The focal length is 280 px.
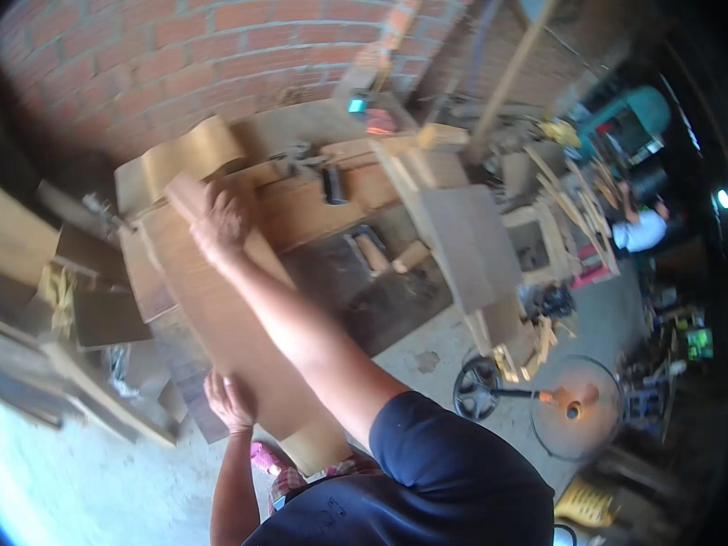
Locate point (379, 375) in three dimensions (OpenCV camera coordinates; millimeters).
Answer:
(16, 104, 272)

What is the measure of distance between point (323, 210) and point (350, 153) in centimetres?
18.0

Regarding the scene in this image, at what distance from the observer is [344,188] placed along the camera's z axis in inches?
24.32

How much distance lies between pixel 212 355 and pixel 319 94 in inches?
43.96

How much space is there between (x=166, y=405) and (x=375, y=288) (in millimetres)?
1011

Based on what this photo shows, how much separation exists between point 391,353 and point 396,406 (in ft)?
3.902

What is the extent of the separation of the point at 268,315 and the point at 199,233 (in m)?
0.204

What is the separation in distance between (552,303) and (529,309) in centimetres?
19.5

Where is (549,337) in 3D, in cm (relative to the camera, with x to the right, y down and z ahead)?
(134.0, 45.9, 166.1)

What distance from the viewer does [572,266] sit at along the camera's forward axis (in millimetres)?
1272

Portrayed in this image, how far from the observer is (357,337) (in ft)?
1.822

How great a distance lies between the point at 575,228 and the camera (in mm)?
1202

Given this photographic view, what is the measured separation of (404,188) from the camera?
2.187 feet

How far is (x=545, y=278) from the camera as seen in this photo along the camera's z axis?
160.8 centimetres

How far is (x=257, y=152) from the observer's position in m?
0.568

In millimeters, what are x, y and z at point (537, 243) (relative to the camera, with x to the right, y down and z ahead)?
(1405, -238, 1943)

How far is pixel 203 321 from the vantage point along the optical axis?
407 millimetres

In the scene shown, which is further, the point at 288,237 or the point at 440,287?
the point at 440,287

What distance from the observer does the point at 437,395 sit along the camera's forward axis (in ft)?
4.476

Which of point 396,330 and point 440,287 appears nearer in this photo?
point 396,330
